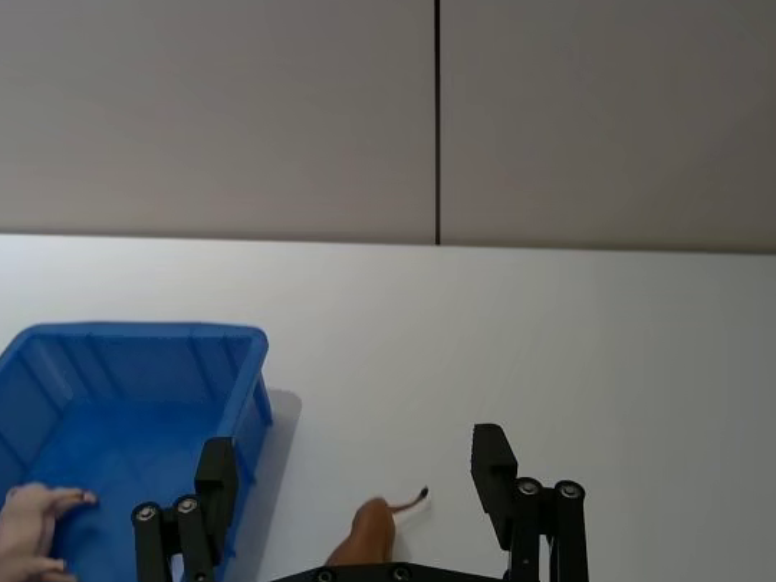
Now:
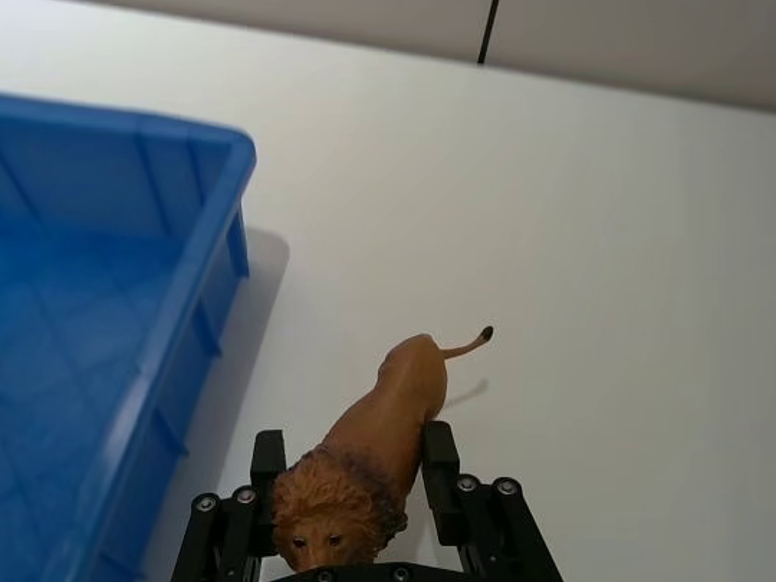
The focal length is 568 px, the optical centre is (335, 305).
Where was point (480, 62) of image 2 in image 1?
[437, 243]
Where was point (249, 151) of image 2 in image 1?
[263, 341]
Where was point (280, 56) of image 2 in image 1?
[288, 258]
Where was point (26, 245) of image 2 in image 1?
[116, 419]
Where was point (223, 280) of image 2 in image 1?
[253, 429]
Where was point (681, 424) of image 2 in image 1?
[597, 499]
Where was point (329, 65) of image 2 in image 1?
[324, 260]
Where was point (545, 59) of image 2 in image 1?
[485, 234]
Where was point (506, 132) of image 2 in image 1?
[458, 294]
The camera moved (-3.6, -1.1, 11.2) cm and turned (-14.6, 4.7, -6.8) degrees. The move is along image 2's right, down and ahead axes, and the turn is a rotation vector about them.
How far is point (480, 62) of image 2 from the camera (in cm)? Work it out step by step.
Match in image 1: (437, 243)
Lens distortion: small
Corrected for the turn = (437, 243) rotated by (14.6, -4.7, 6.8) degrees = (410, 102)
Shift in x = 410 - 480 = -70 px
Pixels from centre = 410 - 335 = 75 px
Depth = (focal length × move right - pixels from centre × move ahead) / shift = (568 × (-3.6) - 75 × 11.2) / (-70) = (-2044.8 - 840) / (-70) = -2884.8 / (-70) = 41.2 cm
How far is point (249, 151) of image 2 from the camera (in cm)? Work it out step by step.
Match in image 1: (263, 341)
Lens distortion: small
Corrected for the turn = (263, 341) rotated by (14.6, -4.7, 6.8) degrees = (218, 183)
Shift in y = 183 - 151 = 32 px
Pixels from centre = 183 - 305 = -122 px
Depth = (focal length × move down - pixels from centre × move ahead) / shift = (568 × (-1.1) - (-122) × 11.2) / 32 = (-624.8 - (-1366.4)) / 32 = 741.6 / 32 = 23.2 cm
